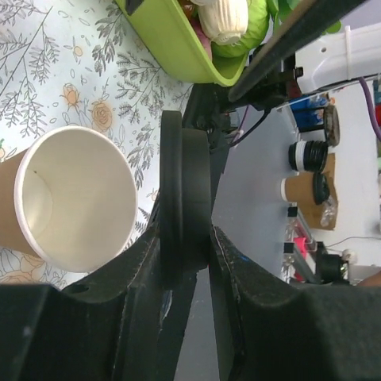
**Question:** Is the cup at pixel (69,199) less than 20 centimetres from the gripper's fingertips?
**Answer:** Yes

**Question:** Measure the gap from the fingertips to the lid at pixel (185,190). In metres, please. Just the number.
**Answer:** 0.03

